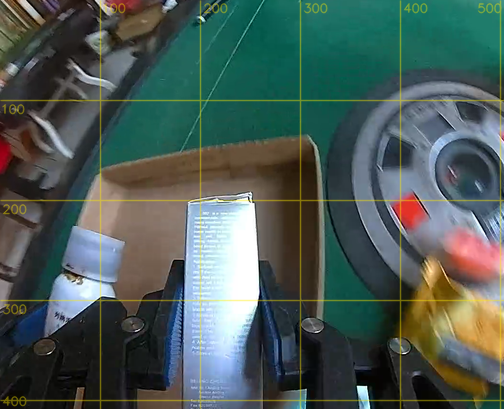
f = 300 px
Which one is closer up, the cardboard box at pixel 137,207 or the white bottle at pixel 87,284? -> the white bottle
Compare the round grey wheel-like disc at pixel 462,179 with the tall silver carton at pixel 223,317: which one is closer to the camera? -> the tall silver carton
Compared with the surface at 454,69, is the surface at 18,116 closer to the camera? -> no
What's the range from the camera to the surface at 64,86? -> 1.548 meters
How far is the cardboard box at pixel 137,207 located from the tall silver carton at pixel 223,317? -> 0.200 meters
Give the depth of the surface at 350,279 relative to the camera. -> 0.179 meters
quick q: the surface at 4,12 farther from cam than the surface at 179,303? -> yes
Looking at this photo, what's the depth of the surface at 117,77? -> 2.069 meters
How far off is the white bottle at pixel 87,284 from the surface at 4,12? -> 3.469 meters
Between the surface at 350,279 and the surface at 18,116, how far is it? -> 1.621 meters
